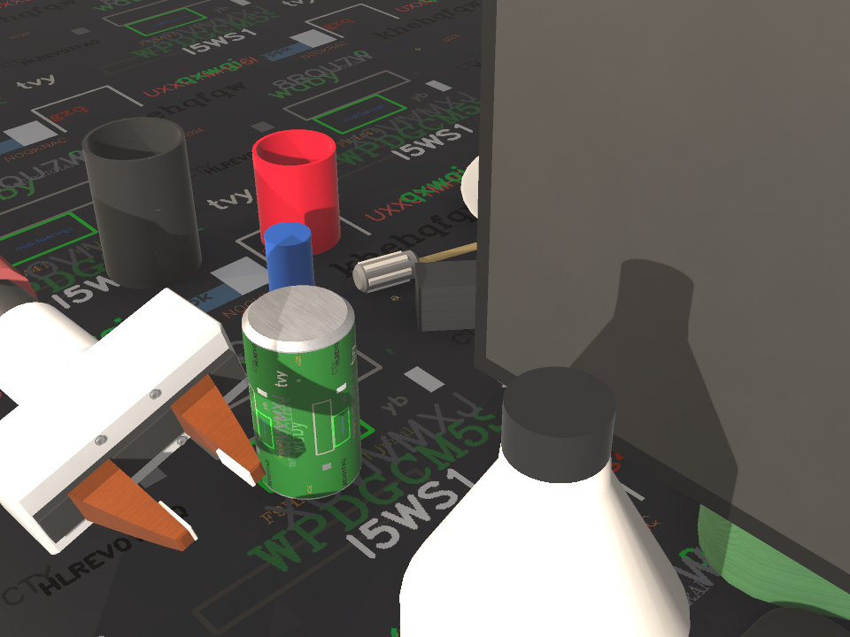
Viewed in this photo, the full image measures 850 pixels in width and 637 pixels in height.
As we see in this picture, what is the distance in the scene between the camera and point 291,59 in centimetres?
129.4

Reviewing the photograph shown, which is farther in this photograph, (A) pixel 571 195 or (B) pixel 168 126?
(B) pixel 168 126

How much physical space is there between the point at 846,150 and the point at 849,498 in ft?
0.486

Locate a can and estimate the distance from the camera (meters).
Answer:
(304, 390), 0.665 meters

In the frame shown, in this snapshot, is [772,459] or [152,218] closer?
[772,459]

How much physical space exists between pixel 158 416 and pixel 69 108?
2.355 feet

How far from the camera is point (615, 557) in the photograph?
1.038ft

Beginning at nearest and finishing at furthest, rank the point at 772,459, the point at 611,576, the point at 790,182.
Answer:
the point at 611,576 → the point at 790,182 → the point at 772,459

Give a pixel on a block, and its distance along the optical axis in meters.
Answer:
(445,295), 0.849 meters

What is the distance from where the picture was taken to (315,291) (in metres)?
0.691

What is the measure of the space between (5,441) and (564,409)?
347 mm

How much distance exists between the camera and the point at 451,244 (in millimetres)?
968

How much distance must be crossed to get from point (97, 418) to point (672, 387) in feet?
0.888

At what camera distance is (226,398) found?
1.988ft

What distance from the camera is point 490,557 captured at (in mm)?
318

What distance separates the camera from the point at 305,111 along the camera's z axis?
118.4 cm

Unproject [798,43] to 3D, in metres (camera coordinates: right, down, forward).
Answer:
(0.130, -0.096, 0.402)

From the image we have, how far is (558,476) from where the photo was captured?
0.303m

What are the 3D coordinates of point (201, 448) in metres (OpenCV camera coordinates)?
(-0.147, 0.086, 0.759)
